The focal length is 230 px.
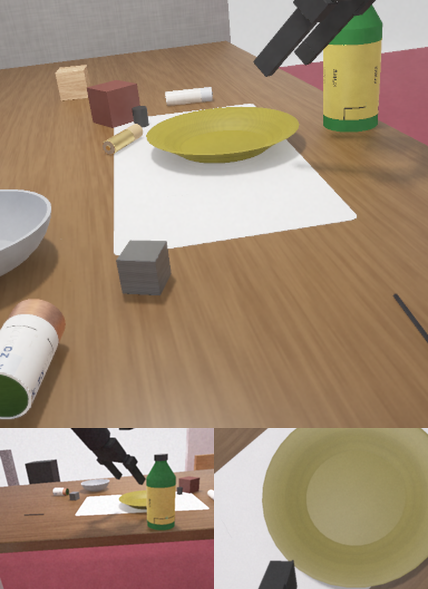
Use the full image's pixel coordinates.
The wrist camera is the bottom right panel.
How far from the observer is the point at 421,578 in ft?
0.670

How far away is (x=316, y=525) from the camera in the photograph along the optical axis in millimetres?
232

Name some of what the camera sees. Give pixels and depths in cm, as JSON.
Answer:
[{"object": "plate", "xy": [357, 496], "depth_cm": 23.2}]

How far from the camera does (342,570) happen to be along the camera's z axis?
203 mm

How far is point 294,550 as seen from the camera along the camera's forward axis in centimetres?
21.4

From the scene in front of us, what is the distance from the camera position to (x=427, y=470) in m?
0.215

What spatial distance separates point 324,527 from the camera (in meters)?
0.230

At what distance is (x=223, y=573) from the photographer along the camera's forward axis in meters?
0.241
